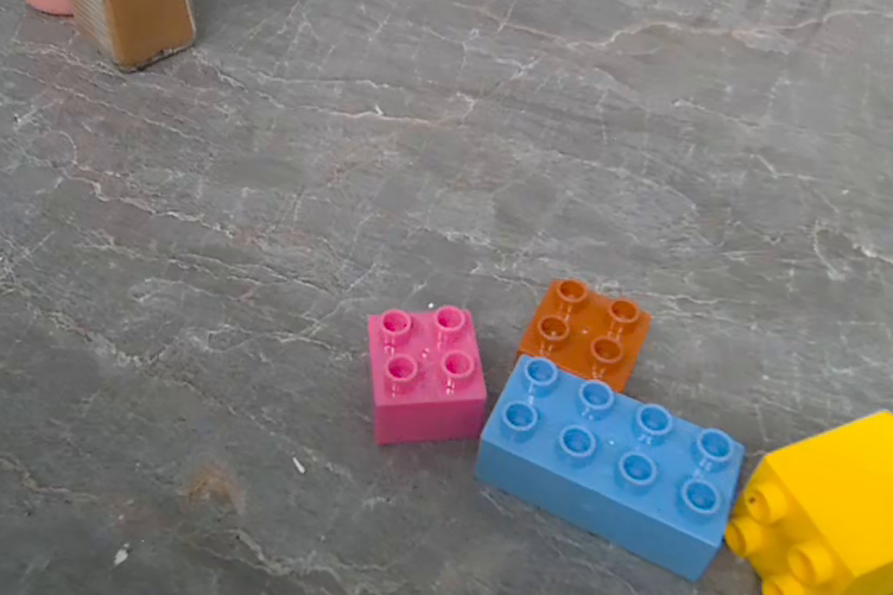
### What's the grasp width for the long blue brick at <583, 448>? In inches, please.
about 1.4 inches

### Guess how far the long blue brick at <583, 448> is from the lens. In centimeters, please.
about 21.0 centimeters

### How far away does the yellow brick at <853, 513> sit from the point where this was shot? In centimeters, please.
about 18.6 centimeters

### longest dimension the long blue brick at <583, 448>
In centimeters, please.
about 6.2 centimeters

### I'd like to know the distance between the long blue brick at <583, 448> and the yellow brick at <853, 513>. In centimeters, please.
about 6.3 centimeters

